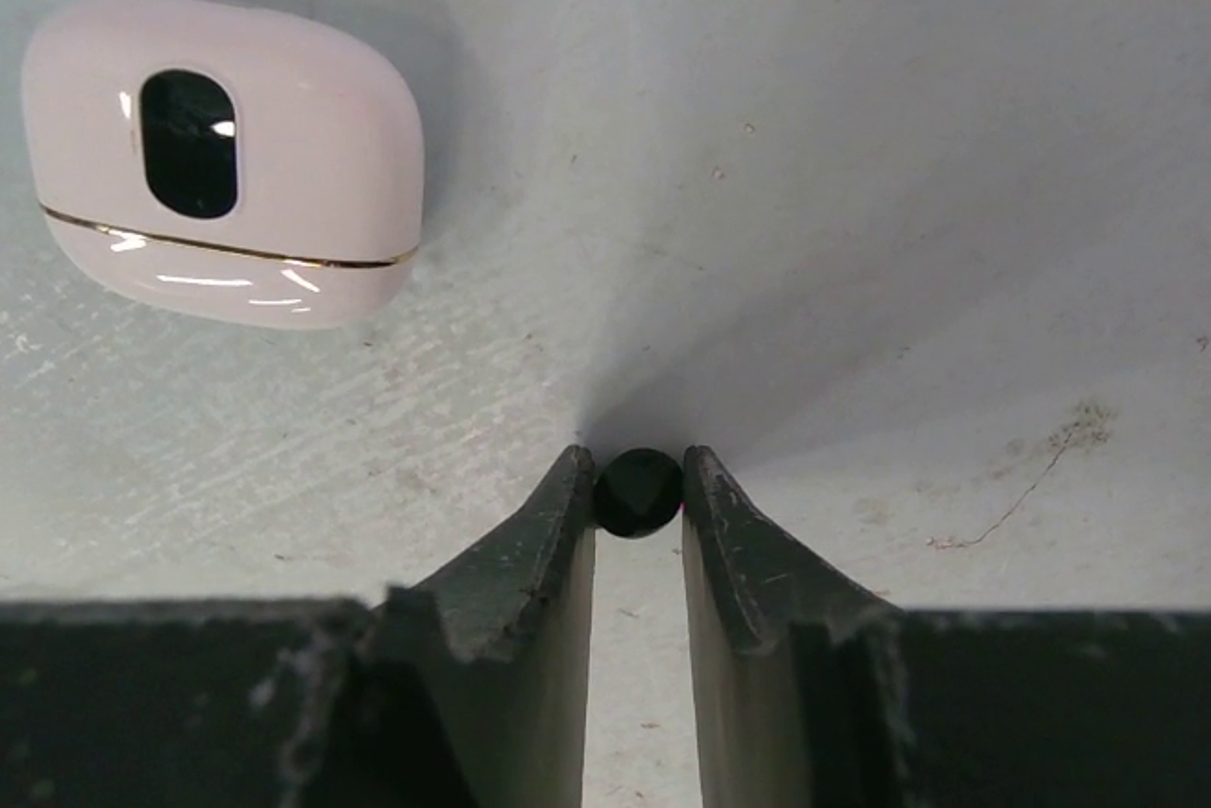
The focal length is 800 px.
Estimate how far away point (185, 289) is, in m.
0.11
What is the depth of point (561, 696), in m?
0.11
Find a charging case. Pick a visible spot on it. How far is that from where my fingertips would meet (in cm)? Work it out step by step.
Where the fingertips would meet: at (636, 461), depth ≈ 14.9 cm
Charging case: at (222, 124), depth ≈ 10.1 cm
Forward = object depth − fingertip depth = 10.1 − 14.9 = -4.8 cm
Right of the fingertips ≈ -5.3 cm
Down from the fingertips ≈ -4.9 cm
Total distance = √(forward² + right² + down²) = √((-4.8)² + (-5.3)² + (-4.9)²) = 8.7 cm
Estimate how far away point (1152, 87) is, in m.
0.12
